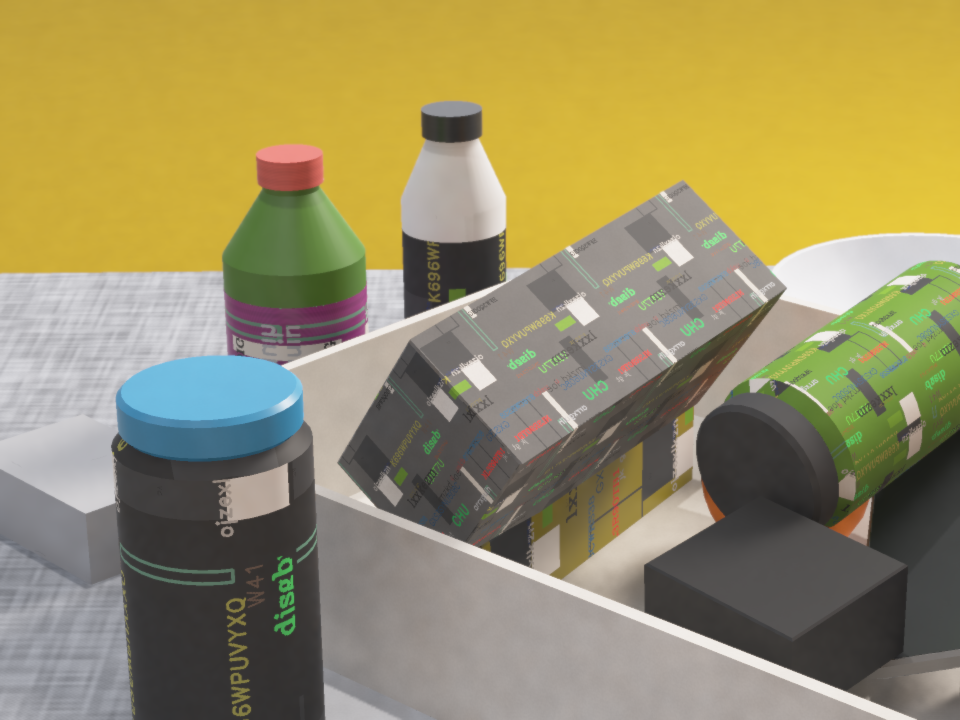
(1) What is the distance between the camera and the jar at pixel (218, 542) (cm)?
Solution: 78.2 centimetres
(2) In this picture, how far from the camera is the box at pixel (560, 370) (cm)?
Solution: 87.5 centimetres
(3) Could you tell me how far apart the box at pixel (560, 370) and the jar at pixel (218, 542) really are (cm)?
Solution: 16.2 centimetres
